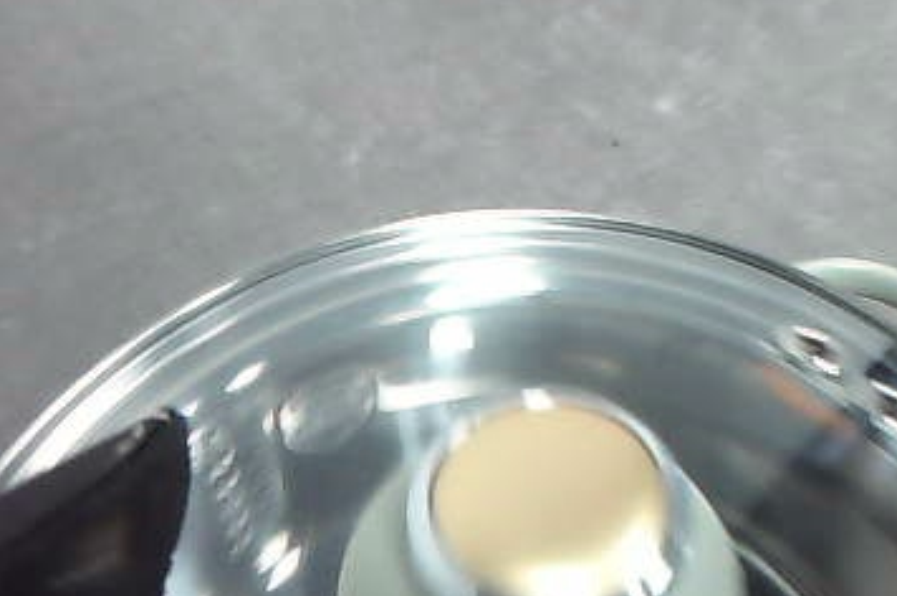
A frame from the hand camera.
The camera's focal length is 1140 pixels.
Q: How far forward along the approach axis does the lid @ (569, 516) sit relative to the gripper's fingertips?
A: about 39 millimetres
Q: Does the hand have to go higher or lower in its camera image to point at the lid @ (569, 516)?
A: down
